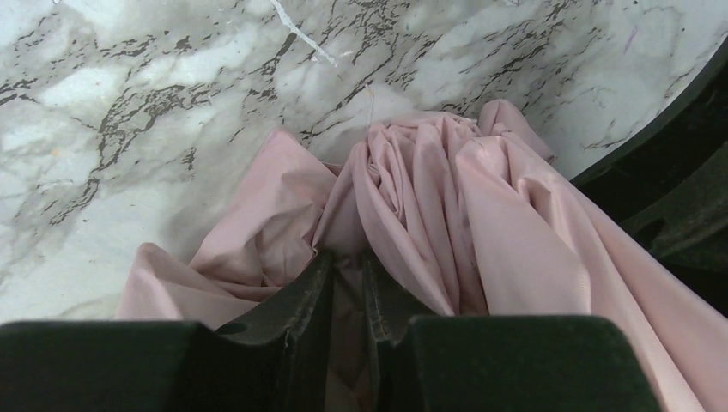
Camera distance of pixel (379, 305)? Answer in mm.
Roughly 89 millimetres from the viewpoint.
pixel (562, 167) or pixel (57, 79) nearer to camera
Pixel (57, 79) is closer to the camera.
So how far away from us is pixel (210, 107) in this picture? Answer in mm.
I'd say 123 millimetres.
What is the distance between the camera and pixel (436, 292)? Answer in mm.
The camera is 106 millimetres from pixel (436, 292).
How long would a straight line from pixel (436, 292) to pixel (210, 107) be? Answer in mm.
Looks like 94 millimetres.
